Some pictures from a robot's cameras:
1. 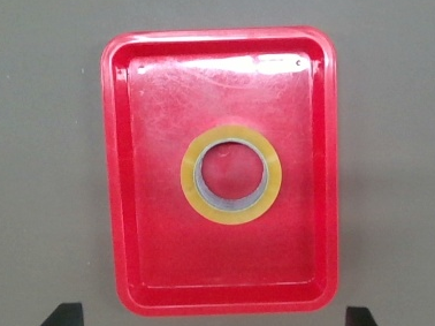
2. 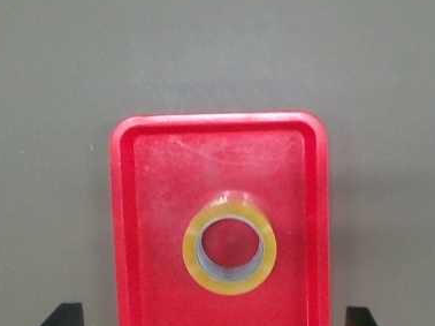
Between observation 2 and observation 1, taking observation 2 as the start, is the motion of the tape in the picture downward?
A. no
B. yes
A
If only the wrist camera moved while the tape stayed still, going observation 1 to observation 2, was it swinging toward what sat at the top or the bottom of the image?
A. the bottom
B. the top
B
